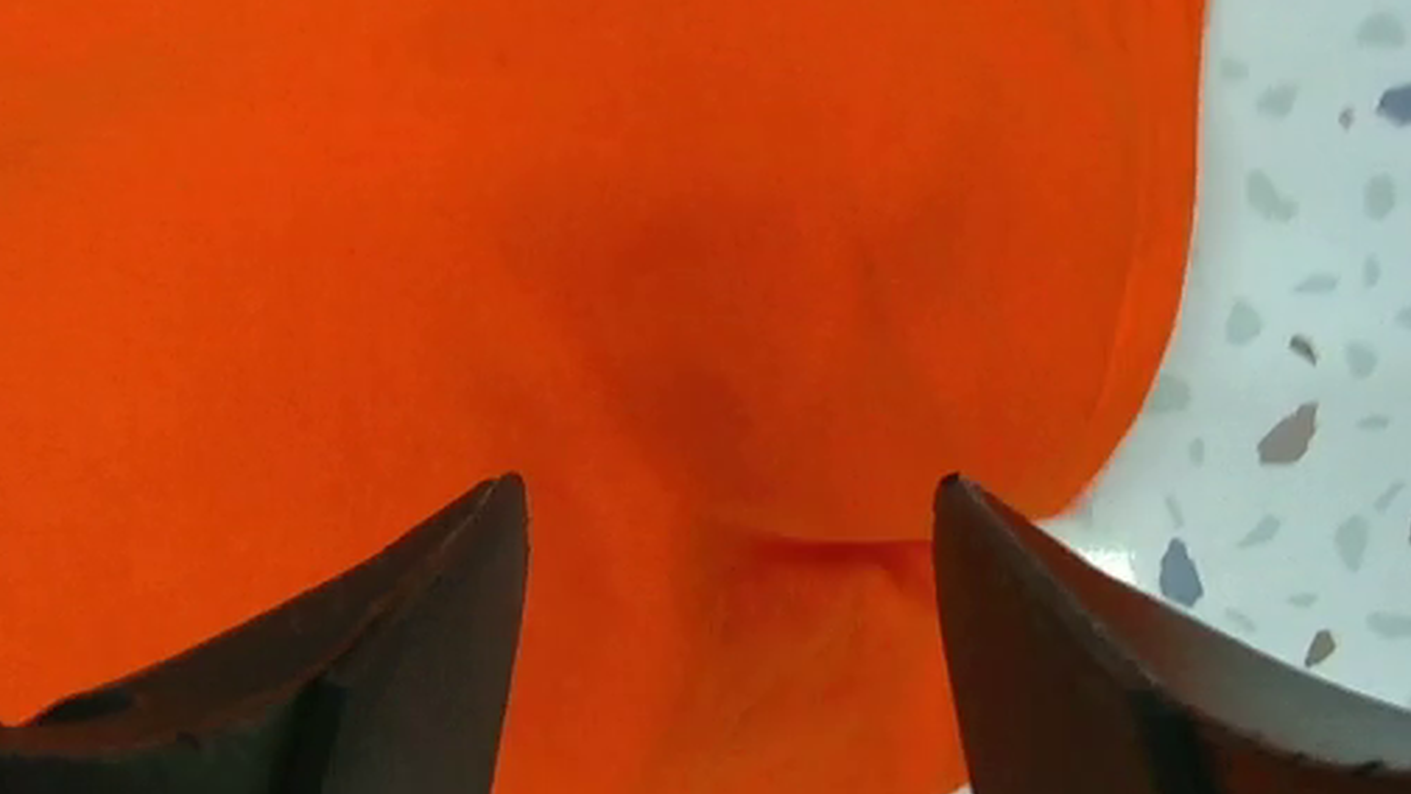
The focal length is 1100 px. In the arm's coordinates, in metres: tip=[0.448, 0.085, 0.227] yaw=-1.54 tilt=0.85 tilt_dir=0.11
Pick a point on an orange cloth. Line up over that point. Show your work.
Orange cloth: at (521, 96)
Where the gripper would land: (786, 403)
Error right in the picture: about -0.075 m
Error up in the picture: about 0.089 m
Picture right, in the arm's axes = (cos(yaw), sin(yaw)) = (cos(-1.54), sin(-1.54)) = (0.031, -1.000)
Picture up, in the arm's axes = (-sin(yaw), cos(yaw)) = (1.000, 0.031)
Move = error right * picture right + error up * picture up = -0.075 * (0.031, -1.000) + 0.089 * (1.000, 0.031) = (0.087, 0.078) m
Target = tip + move = (0.448, 0.085) + (0.087, 0.078) = (0.535, 0.163) m
Distance to move = sqrt(0.087^2 + 0.078^2) = 0.117 m
Lined up before the move (within 0.02 m)? 0.117 >= 0.02, so no
